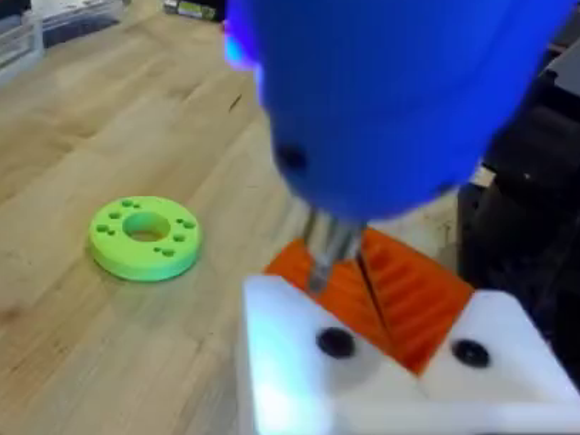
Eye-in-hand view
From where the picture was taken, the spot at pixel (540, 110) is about 40.2 cm away.
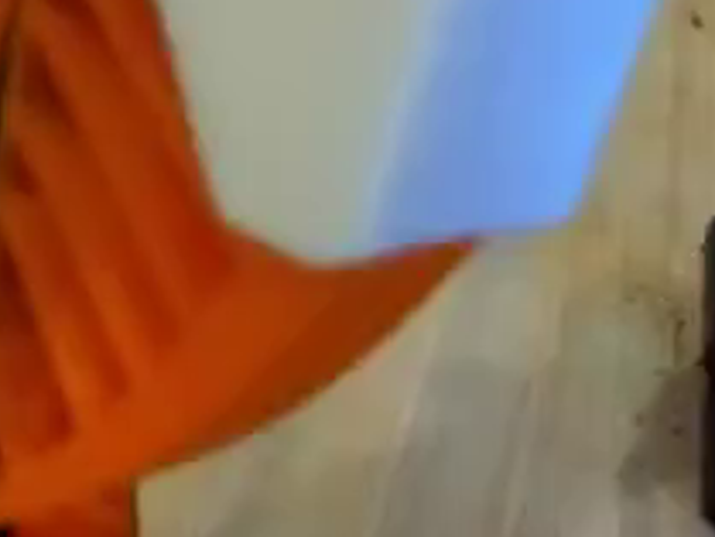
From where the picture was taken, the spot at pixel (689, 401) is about 48.6 cm away.
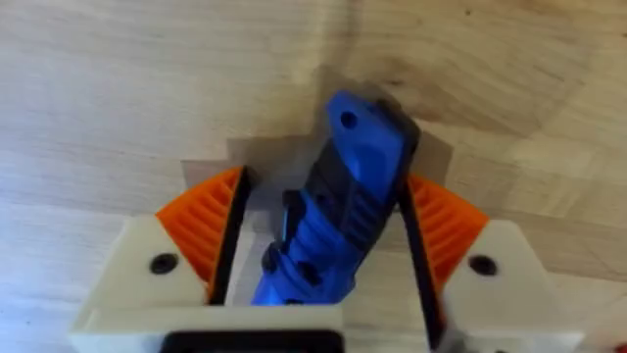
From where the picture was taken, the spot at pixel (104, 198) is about 20.0 cm away.
